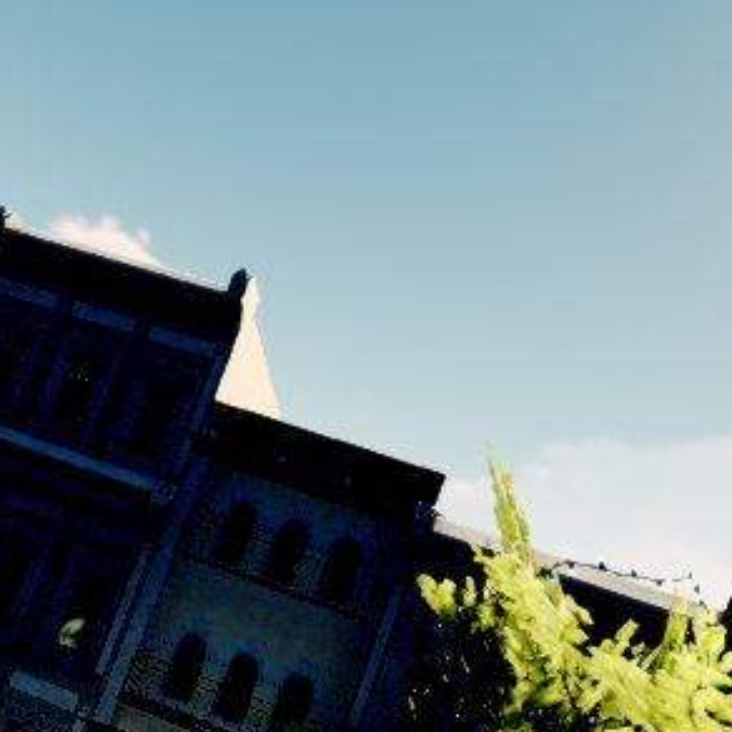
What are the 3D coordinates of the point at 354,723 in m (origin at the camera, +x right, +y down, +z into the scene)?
(-0.17, 5.83, 12.41)

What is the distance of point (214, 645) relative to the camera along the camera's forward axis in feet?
42.9

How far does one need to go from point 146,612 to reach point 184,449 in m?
2.98

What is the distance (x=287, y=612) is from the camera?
13.3 meters

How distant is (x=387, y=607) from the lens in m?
13.1

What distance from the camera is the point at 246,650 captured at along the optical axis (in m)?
13.1

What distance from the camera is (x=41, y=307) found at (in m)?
14.9

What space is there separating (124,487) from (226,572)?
2.38 metres

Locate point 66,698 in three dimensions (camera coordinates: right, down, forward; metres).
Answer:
(-5.14, 5.73, 12.51)

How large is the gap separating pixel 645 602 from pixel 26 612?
10.3 m

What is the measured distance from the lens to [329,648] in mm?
13169

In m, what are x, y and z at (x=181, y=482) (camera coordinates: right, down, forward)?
(-3.30, 2.11, 13.83)

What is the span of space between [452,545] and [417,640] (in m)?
1.72

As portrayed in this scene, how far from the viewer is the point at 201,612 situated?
13282mm

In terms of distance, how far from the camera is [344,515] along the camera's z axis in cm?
1397

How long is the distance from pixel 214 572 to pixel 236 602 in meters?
0.67

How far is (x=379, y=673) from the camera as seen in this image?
1269 centimetres

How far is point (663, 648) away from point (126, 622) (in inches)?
327
